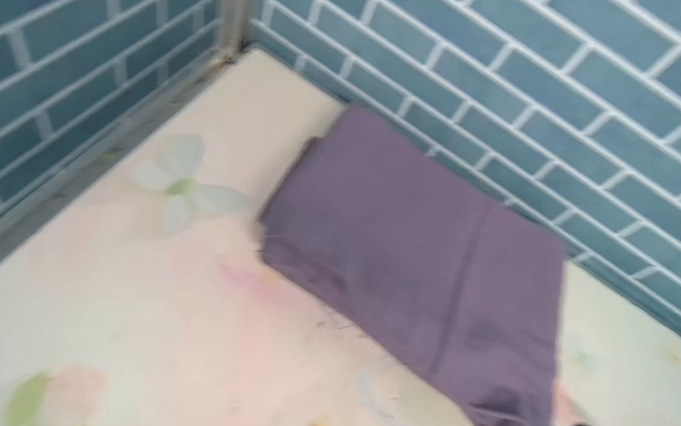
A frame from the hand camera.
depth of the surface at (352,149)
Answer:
About 0.471 metres
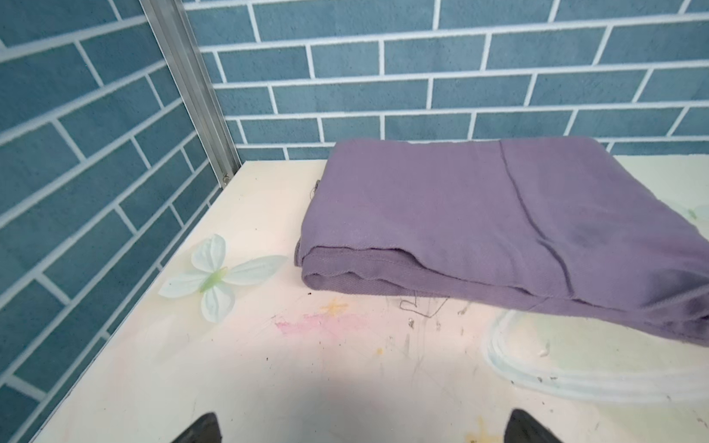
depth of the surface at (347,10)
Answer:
About 0.354 metres
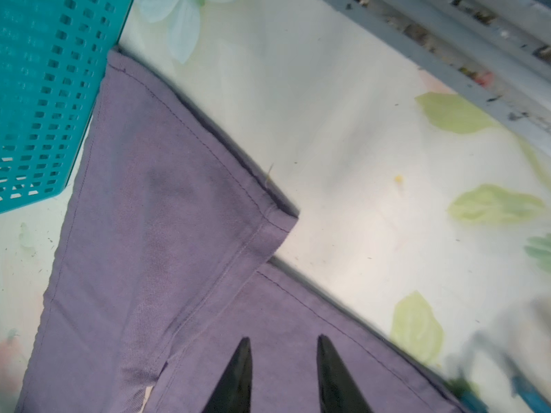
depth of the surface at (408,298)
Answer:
About 0.151 metres
